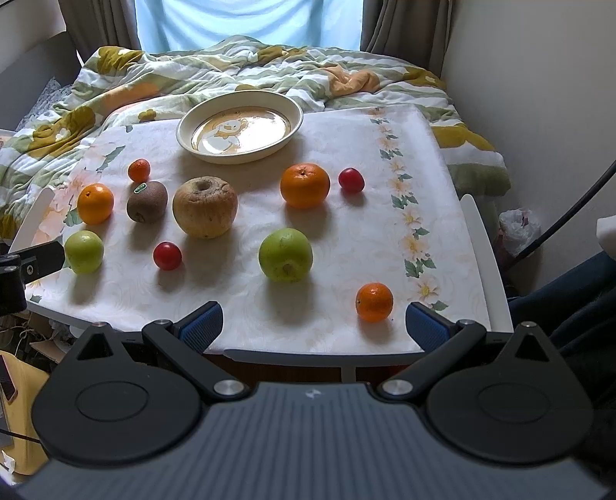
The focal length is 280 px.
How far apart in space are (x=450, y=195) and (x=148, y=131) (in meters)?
0.517

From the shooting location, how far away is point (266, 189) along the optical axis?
0.360m

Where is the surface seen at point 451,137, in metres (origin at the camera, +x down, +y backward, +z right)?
(-0.240, -0.611, 0.340)

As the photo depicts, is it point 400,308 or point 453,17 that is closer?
point 400,308

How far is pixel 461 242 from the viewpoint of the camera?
31.1 centimetres

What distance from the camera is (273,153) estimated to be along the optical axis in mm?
402

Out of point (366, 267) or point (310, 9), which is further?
point (310, 9)

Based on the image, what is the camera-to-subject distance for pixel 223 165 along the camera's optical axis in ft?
1.265

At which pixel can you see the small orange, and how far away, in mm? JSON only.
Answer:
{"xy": [374, 302], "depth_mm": 248}

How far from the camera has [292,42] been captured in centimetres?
134.7

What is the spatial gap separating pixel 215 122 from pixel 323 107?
1.541 feet

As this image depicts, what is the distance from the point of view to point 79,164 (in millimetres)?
389

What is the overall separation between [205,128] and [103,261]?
0.269 metres

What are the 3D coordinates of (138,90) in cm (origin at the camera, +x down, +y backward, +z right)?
(-53.2, -80.9, -63.4)

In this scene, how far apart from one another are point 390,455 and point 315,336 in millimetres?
223

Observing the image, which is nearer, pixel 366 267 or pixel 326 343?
pixel 326 343

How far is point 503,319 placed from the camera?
0.764 ft

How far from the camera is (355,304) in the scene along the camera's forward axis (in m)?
0.260
